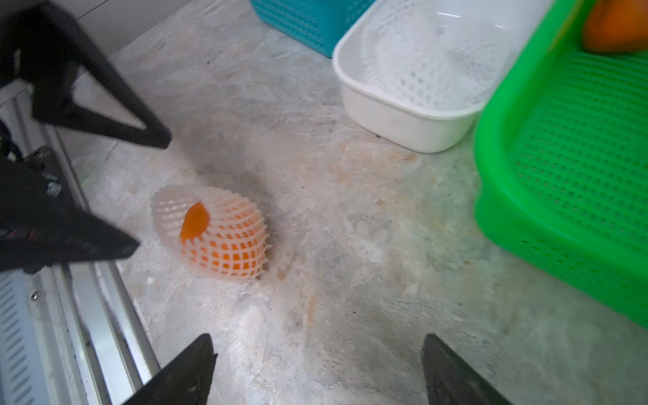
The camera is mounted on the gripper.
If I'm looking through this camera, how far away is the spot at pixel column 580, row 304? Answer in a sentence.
The depth is 18.3 centimeters.
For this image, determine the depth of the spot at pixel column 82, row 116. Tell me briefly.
Around 15.5 centimeters.
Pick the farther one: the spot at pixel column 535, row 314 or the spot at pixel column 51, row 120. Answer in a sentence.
The spot at pixel column 535, row 314 is the more distant one.
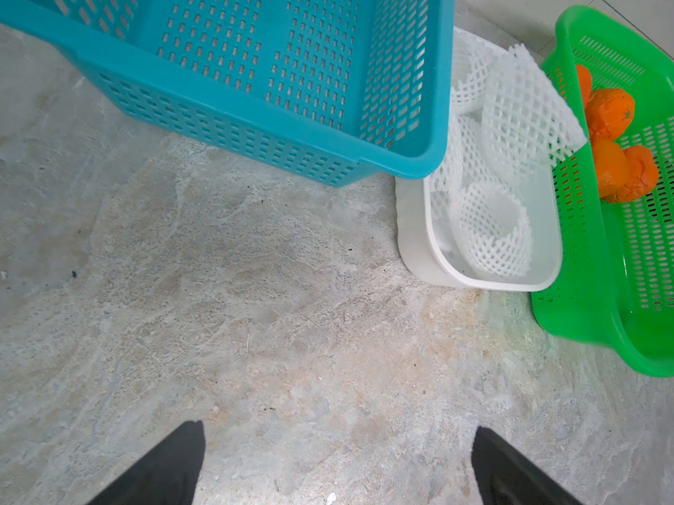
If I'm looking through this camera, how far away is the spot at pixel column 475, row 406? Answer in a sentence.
The depth is 28.1 centimeters.
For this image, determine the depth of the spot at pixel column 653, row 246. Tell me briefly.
Around 39.1 centimeters.
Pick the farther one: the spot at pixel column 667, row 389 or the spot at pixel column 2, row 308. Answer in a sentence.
The spot at pixel column 667, row 389 is the more distant one.
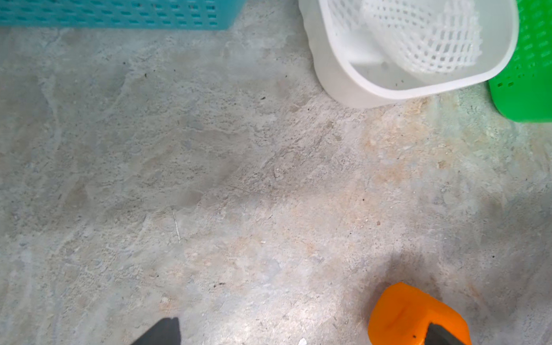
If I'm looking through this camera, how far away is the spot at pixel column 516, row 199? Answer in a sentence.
The depth is 25.2 centimeters.
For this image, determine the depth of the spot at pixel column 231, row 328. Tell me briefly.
Around 20.8 centimeters.
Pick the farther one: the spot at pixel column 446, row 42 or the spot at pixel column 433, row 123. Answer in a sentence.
The spot at pixel column 433, row 123 is the more distant one.
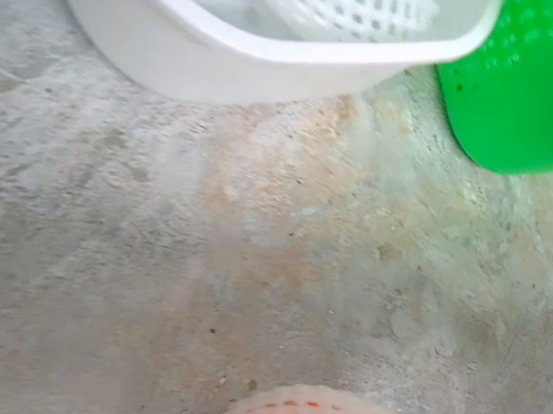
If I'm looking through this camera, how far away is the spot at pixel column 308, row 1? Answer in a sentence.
The depth is 18.8 centimeters.
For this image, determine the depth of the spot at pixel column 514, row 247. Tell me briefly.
Around 29.6 centimeters.
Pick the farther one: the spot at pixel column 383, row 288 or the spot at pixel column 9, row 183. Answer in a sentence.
The spot at pixel column 383, row 288 is the more distant one.
